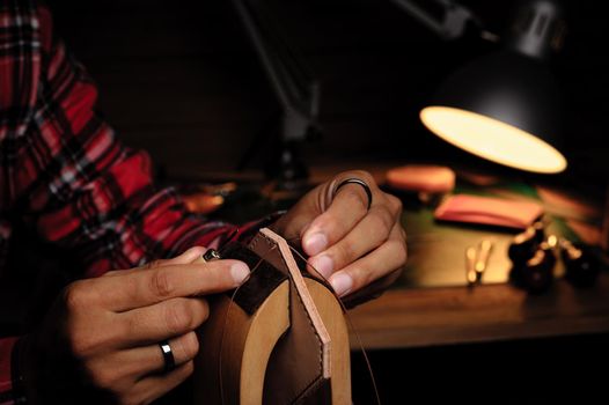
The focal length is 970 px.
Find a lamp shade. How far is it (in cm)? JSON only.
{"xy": [501, 112], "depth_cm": 102.2}
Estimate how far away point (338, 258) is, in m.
0.785
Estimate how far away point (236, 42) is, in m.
1.501
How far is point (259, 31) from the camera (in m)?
1.306
